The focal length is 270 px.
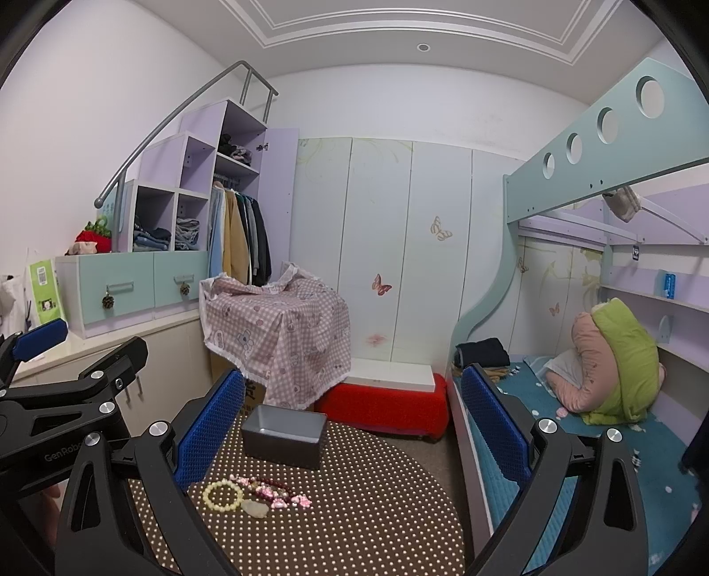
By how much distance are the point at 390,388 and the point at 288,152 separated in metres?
1.653

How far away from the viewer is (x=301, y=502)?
329mm

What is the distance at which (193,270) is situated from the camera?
119.6 cm

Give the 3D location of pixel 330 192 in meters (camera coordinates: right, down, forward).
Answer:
(-0.127, -0.679, 1.723)

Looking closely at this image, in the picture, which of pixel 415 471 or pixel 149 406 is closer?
pixel 415 471

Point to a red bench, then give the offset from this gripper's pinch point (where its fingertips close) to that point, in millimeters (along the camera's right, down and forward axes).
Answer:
(385, 408), offset (204, 607, 1328)

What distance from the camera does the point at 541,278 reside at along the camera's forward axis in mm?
1493

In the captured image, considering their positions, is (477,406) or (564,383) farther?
(564,383)

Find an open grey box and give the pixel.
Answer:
[283,437]

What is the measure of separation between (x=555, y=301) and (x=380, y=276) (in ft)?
4.091

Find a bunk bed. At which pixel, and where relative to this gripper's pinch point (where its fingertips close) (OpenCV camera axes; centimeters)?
[543, 400], offset (101.1, 51.5, 96.4)

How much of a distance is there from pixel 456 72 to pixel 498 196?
3.478 feet

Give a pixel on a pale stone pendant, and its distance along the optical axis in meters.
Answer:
[255,508], 0.298 meters

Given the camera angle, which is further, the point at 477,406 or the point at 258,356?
the point at 258,356

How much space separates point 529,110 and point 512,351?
5.874 ft

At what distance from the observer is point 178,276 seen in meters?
1.101

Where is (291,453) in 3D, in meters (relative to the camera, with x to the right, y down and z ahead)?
(-0.100, 0.272, 0.411)

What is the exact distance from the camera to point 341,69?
5.234ft

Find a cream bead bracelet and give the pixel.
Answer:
(223,495)

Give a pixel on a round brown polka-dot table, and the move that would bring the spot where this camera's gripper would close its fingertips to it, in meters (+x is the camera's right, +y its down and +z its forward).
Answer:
(376, 508), offset (0.041, 0.294, 0.199)

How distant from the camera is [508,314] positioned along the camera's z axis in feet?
5.163

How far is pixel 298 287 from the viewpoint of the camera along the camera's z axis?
161.3cm

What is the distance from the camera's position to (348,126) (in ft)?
5.420
